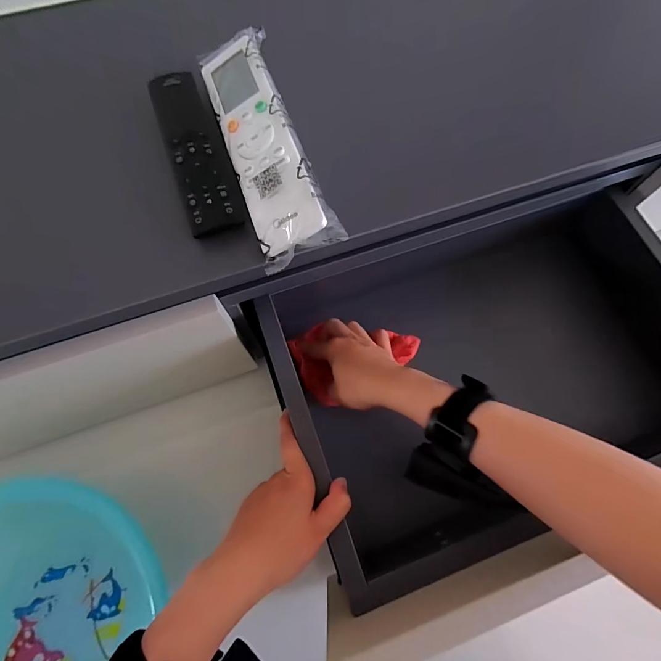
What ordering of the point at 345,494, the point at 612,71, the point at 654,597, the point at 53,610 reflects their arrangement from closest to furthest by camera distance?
1. the point at 654,597
2. the point at 345,494
3. the point at 53,610
4. the point at 612,71

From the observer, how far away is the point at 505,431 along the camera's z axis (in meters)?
0.248

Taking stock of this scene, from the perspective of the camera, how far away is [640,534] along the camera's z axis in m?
0.200

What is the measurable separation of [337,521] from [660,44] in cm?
150.4

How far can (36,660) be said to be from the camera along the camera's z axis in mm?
372

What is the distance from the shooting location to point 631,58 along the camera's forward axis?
107.5cm

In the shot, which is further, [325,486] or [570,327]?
[570,327]

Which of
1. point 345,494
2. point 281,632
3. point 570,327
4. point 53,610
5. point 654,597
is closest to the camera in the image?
point 654,597

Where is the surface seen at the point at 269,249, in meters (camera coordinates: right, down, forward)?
(-0.041, -0.055, 0.249)

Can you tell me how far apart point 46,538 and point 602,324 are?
0.764 metres

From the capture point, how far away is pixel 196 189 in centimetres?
26.5

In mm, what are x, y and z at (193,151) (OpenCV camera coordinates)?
(-103, -135, 276)

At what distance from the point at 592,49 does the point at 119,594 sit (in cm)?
170.6

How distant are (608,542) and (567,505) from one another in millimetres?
25

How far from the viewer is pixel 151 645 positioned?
22.3 cm

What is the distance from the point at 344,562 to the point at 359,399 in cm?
13.0

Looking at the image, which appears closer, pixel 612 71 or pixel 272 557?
pixel 272 557

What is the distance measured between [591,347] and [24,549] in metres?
0.766

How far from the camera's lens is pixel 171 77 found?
0.299 meters

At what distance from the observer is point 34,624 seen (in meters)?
0.385

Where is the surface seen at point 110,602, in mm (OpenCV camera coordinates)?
(-239, 294, 397)

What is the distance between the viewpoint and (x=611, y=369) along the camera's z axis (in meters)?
0.482

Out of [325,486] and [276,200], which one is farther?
[325,486]
